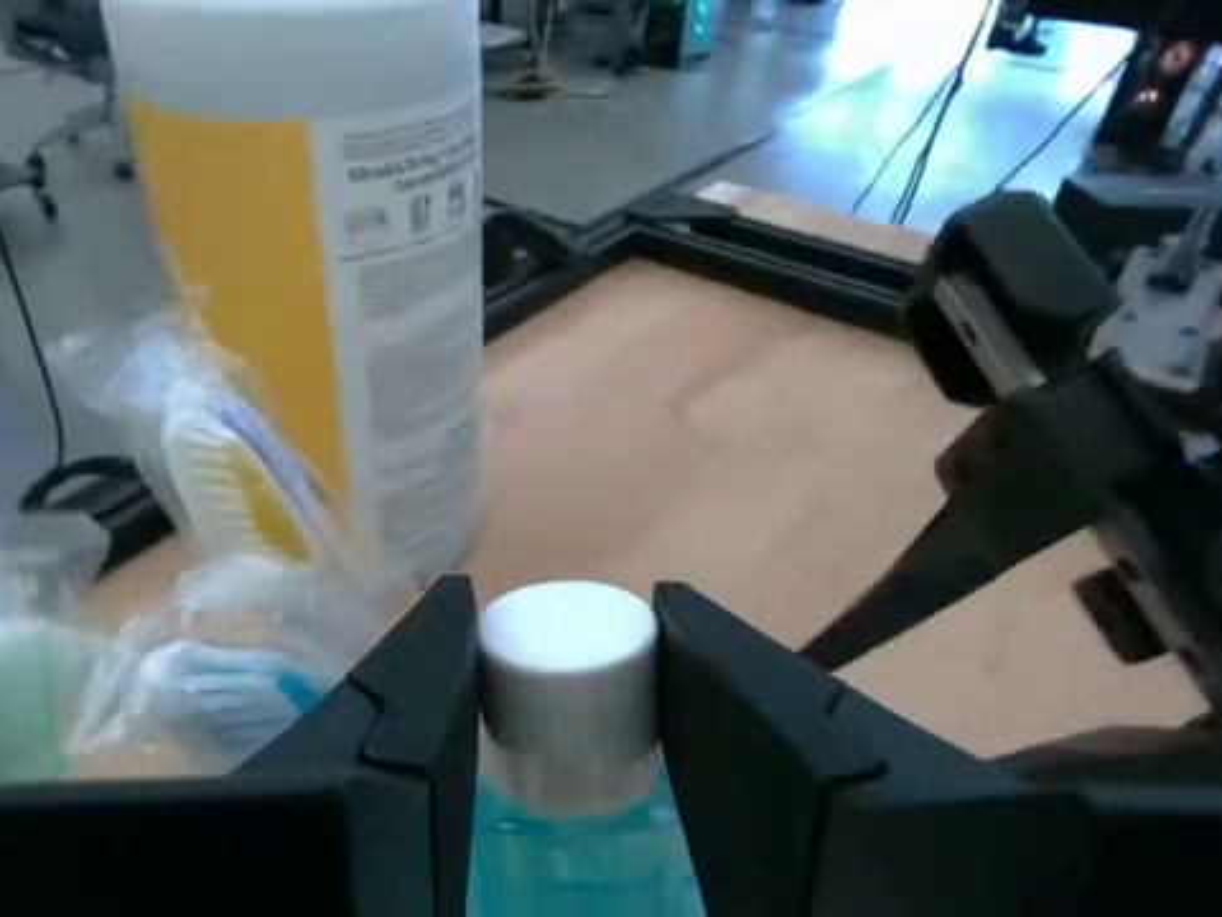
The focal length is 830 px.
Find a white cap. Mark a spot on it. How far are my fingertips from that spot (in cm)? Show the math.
Where the fingertips would meet: at (569, 610), depth: about 11.0 cm
White cap: at (568, 632), depth: about 9.4 cm
Forward = object depth - fingertip depth = 9.4 - 11.0 = -1.6 cm
Right of the fingertips: about -0.1 cm
Down from the fingertips: about 0.0 cm
Distance = sqrt(forward^2 + right^2 + down^2) = sqrt((-1.6)^2 + (-0.1)^2 + 0.0^2) = 1.6 cm
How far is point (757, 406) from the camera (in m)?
0.44
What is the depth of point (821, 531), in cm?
36.2
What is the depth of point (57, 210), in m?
2.79
